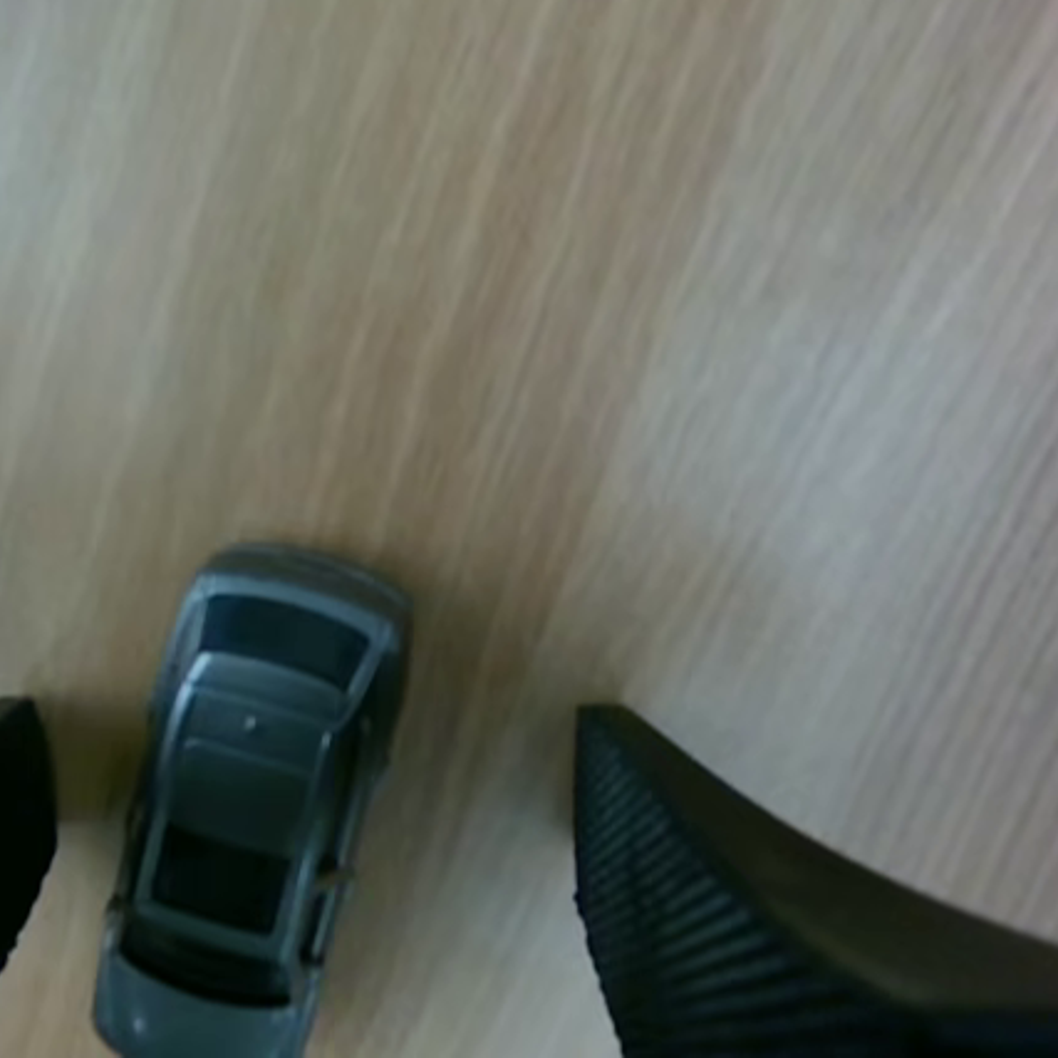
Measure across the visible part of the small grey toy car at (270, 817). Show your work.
Actual size ≈ 2.4 cm
Endpoints: (136, 784), (352, 838)
Size in pixels = sqrt((352 - 136)^2 + (838 - 784)^2) = 223 px
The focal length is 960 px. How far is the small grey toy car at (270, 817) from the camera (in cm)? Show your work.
Depth = focal length * actual size / size in pixels = 960 * 2.4 / 223 = 10.3 cm
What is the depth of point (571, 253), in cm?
10.2
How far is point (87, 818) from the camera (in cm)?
12.1
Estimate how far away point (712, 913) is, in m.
0.073
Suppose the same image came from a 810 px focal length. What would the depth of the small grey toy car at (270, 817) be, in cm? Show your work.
Depth = focal length * actual size / size in pixels = 810 * 2.4 / 223 = 8.7 cm
